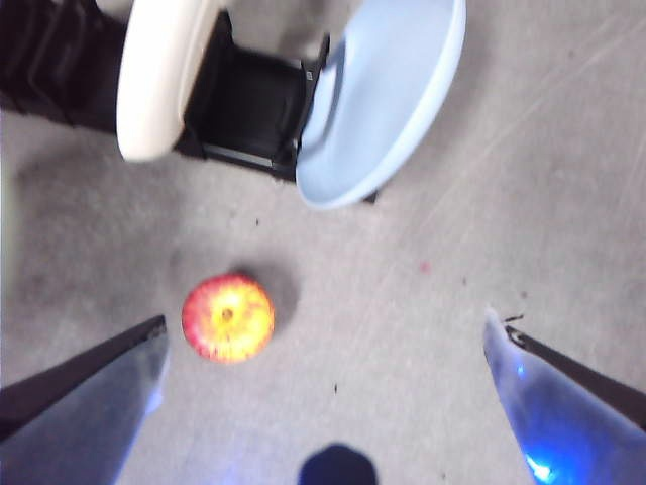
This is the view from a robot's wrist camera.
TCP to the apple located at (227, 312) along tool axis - 7.5 inches
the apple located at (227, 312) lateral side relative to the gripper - left
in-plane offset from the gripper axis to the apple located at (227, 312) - 3.1 inches left, then 4.1 inches down
